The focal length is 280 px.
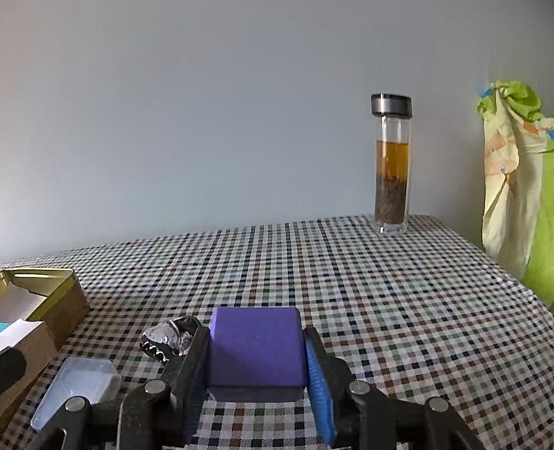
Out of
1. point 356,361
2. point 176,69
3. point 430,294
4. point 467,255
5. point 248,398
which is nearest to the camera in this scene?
point 248,398

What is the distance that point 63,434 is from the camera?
3.8 cm

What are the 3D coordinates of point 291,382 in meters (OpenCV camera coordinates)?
(0.006, 0.056, 0.087)

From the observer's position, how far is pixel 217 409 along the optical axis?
0.493 ft

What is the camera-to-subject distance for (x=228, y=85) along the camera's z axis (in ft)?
1.26

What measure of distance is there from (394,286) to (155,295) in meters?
0.27

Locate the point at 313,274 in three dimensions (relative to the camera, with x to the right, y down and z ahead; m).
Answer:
(0.042, 0.056, 0.310)

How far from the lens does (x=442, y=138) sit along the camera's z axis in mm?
432

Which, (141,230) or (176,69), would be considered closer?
(176,69)

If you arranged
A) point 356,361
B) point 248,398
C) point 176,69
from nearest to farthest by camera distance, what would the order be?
point 248,398 < point 356,361 < point 176,69

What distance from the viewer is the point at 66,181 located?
40.4 centimetres

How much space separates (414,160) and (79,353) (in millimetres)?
561

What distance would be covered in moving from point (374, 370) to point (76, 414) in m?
0.19

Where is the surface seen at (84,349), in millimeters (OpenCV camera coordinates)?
(-184, 114, 195)

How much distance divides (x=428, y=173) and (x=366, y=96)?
0.599 ft

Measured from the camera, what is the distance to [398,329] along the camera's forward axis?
213 millimetres

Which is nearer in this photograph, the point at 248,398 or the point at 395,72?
the point at 248,398

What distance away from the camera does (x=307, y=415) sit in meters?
0.14

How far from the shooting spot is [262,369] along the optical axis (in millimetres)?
91

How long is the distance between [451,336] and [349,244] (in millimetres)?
203

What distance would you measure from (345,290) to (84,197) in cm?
46.9

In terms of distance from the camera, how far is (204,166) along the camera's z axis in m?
0.43

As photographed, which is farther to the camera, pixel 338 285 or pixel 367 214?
pixel 367 214
